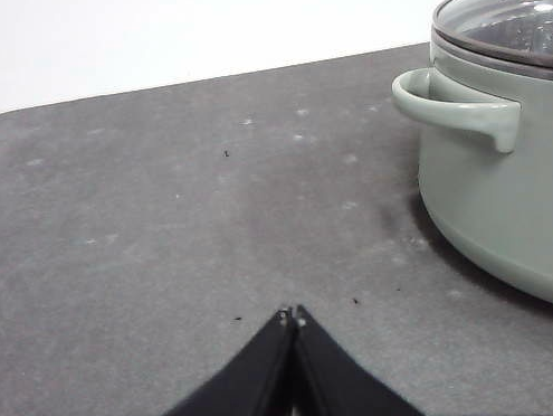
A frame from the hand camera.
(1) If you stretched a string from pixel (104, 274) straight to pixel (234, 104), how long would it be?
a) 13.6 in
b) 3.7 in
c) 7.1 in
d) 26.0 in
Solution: a
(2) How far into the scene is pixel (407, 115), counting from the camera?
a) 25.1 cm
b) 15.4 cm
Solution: a
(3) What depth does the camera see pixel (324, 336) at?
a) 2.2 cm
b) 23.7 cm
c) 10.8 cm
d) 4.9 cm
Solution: c
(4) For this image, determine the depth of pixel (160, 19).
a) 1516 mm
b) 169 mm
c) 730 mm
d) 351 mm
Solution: c
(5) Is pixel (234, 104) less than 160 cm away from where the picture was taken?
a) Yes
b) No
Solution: a
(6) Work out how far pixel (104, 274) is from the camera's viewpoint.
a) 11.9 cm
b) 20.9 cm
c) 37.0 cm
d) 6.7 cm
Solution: c
